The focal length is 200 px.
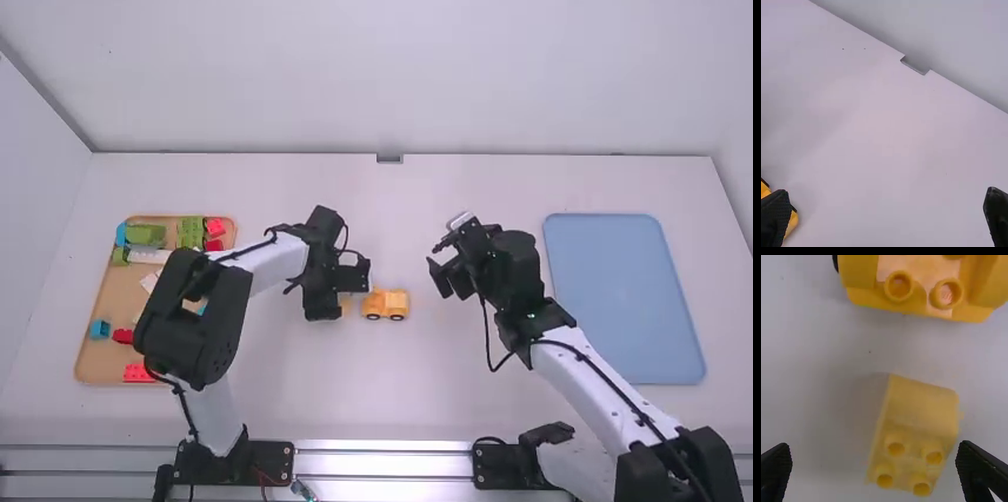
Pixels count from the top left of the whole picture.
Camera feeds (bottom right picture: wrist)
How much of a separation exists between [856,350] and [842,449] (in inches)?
2.19

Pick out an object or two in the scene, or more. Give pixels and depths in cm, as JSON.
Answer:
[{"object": "sloped yellow block", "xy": [915, 425], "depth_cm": 8.0}]

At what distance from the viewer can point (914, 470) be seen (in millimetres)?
86

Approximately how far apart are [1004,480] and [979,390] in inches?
1.85

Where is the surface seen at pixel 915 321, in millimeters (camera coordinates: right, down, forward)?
(14, -25, 91)

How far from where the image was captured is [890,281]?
0.065 metres

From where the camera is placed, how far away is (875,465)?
0.087 metres

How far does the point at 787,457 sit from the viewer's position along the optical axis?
0.088m

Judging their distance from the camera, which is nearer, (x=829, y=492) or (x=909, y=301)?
(x=909, y=301)

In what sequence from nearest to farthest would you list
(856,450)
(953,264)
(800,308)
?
(953,264) → (800,308) → (856,450)

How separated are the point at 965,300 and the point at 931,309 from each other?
11 mm

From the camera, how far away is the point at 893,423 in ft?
0.264

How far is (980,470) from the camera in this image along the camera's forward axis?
76 mm

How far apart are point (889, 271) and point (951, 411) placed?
5.9 centimetres

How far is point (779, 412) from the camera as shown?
4.01 inches

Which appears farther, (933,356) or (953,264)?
(933,356)

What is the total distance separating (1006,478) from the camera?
0.063 m

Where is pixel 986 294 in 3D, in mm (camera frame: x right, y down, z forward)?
(32, -26, 64)
